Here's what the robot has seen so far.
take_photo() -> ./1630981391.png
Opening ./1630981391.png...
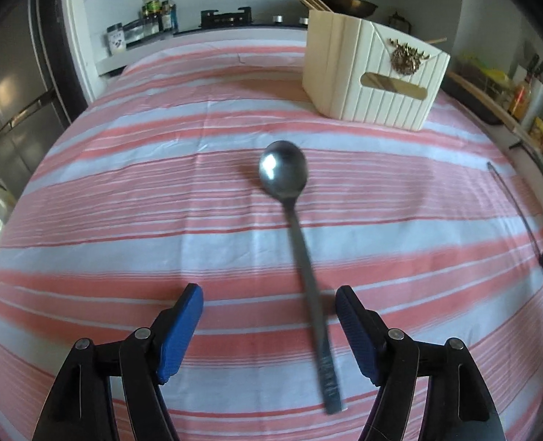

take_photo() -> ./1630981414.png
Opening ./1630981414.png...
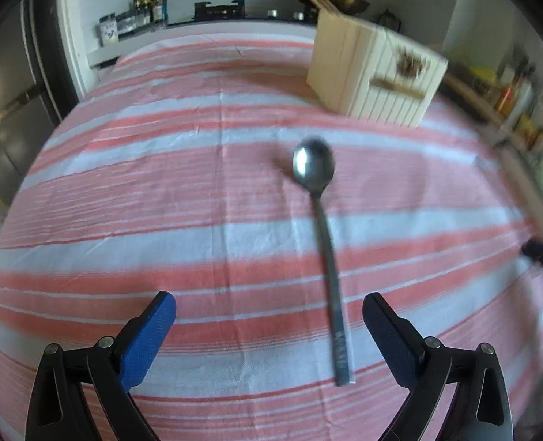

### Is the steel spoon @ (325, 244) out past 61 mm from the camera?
yes

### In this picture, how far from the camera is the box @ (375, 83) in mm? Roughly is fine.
around 207 mm

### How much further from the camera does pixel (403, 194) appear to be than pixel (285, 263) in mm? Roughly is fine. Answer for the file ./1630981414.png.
around 47 mm

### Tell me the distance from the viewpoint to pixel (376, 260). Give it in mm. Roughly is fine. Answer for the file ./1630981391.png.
around 133 mm

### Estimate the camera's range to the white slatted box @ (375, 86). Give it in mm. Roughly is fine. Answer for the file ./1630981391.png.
around 195 mm

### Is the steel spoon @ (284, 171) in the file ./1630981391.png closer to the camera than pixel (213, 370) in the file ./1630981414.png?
no

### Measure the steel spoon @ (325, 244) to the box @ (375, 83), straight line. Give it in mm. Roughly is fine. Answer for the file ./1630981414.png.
around 203 mm

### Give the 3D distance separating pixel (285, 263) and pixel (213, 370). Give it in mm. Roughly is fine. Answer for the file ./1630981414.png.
around 77 mm

